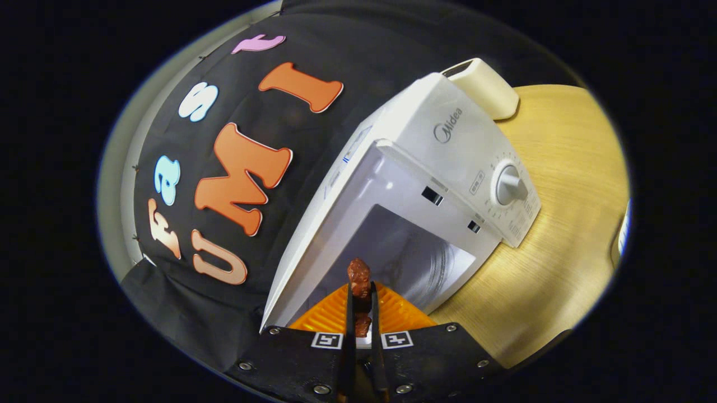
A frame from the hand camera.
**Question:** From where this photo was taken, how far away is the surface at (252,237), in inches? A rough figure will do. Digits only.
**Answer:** 22

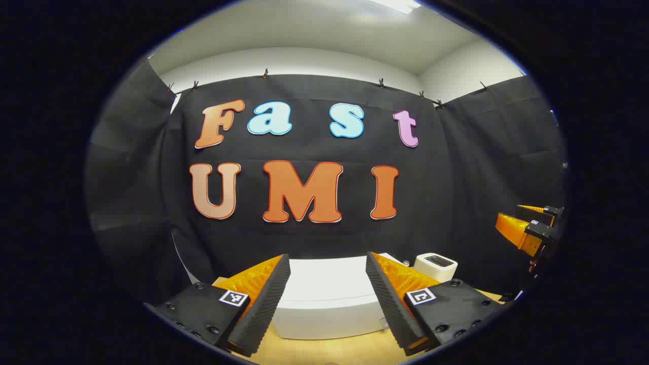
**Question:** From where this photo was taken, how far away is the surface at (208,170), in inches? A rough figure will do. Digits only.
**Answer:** 25

